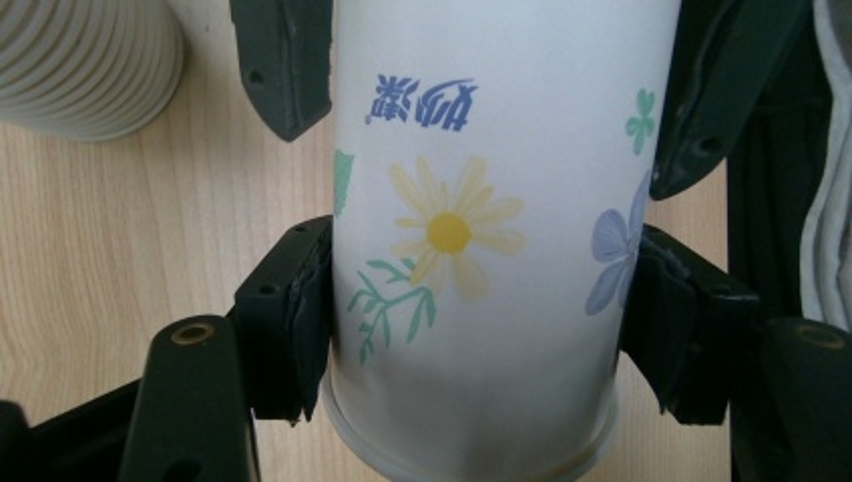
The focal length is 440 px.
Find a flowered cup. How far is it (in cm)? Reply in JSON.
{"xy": [499, 99], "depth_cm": 5.1}
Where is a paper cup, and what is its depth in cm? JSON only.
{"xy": [93, 51], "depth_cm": 13.1}
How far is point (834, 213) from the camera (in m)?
0.182
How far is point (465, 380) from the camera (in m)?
0.062
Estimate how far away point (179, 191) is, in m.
0.177
